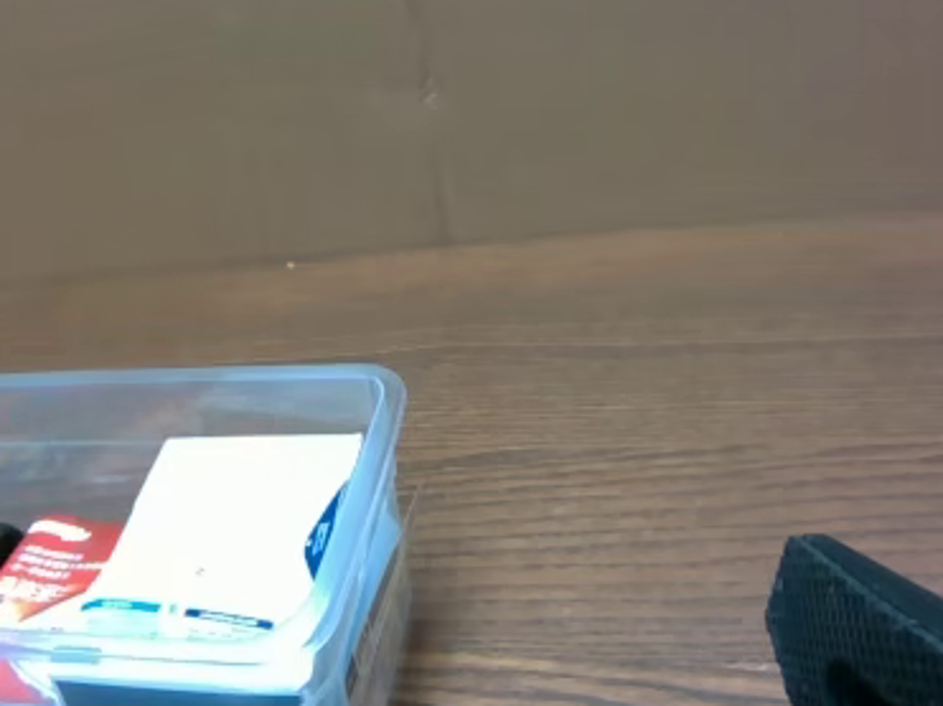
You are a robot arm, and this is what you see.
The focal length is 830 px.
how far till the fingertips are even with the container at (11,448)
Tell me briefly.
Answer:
Around 0.235 m forward.
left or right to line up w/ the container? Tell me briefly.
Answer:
I'm going with left.
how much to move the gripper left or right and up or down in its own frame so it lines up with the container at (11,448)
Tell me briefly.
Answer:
Go 0.164 m left and 0.154 m down.
